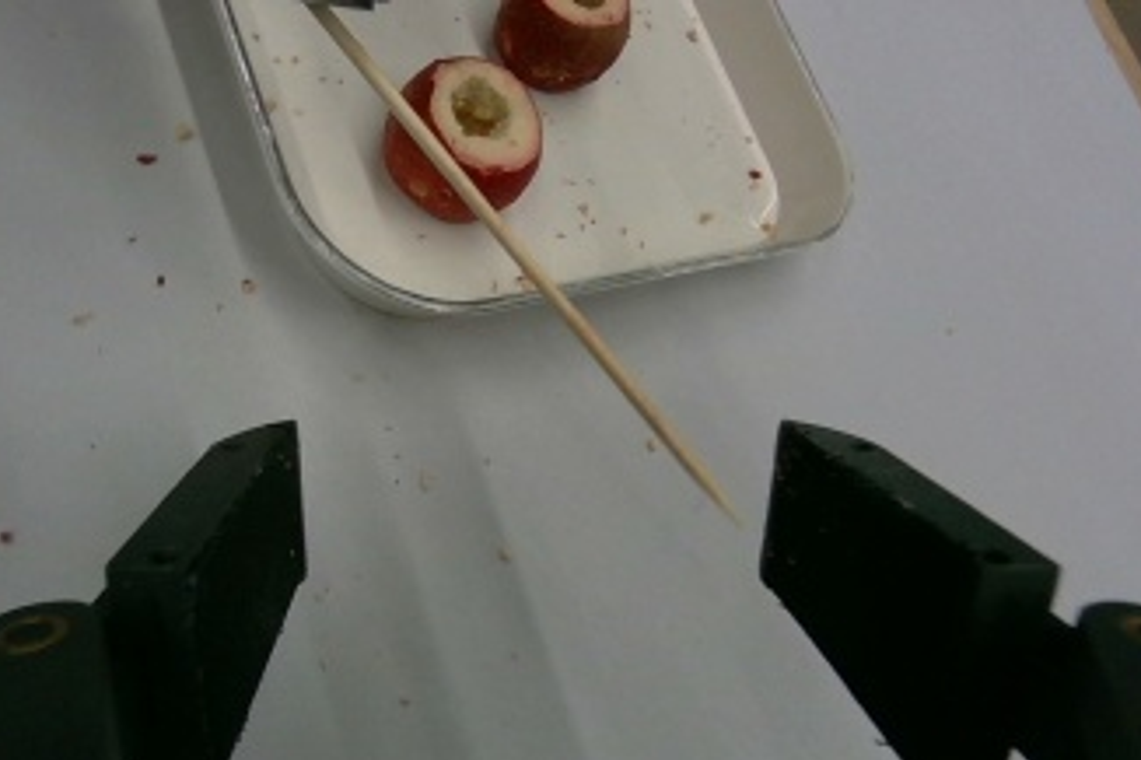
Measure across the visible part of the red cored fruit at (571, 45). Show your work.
Physical span ~ 2.9 cm
Endpoints: (495, 45), (624, 45)
Span in the image = 624 - 495 = 129 px
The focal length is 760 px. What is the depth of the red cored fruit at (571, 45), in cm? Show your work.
Depth = focal length * physical span / span in the image = 760 * 2.9 / 129 = 17.1 cm
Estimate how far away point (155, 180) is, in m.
0.139
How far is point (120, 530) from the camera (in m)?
0.119
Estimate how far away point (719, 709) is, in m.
0.154
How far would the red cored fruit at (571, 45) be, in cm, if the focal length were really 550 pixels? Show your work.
Depth = focal length * physical span / span in the image = 550 * 2.9 / 129 = 12.4 cm
